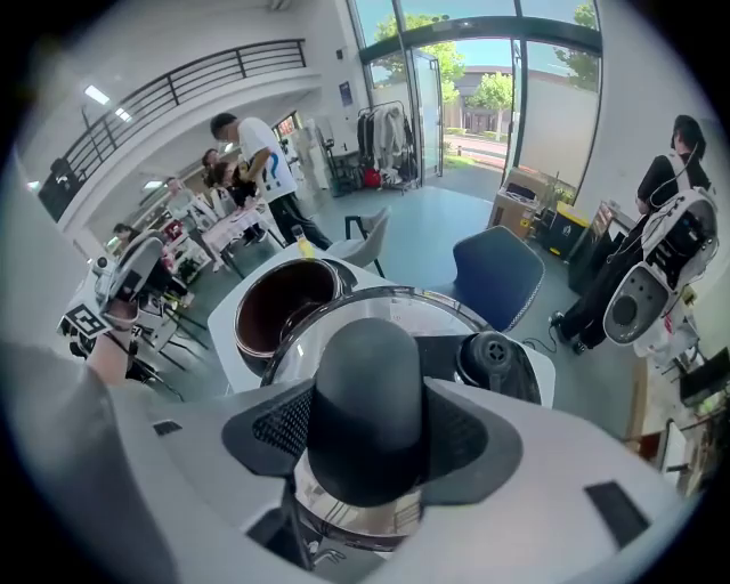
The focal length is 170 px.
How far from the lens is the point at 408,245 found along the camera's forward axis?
2.075 meters

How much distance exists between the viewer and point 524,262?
570 mm

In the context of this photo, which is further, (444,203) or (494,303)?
(444,203)

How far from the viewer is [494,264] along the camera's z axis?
2.274ft

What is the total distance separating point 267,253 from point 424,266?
2513mm

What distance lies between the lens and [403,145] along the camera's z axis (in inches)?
97.32

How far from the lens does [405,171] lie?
2.988 meters

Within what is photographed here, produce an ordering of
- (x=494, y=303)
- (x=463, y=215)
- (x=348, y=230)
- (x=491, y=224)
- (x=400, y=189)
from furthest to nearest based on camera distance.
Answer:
(x=400, y=189) > (x=463, y=215) > (x=491, y=224) > (x=348, y=230) > (x=494, y=303)

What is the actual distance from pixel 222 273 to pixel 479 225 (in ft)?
14.155

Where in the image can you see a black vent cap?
[496,364]

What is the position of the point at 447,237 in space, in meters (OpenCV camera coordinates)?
(1.004, -0.761, 2.049)

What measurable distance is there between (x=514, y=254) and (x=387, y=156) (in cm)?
348.2

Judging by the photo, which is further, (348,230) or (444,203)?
(444,203)

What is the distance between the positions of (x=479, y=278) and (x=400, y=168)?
3.383m

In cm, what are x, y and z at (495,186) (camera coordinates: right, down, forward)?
(274.4, -241.0, 289.2)

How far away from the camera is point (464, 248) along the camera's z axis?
800 millimetres

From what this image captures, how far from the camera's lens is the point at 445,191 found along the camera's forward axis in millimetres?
2960

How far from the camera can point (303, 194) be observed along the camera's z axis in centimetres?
442.5
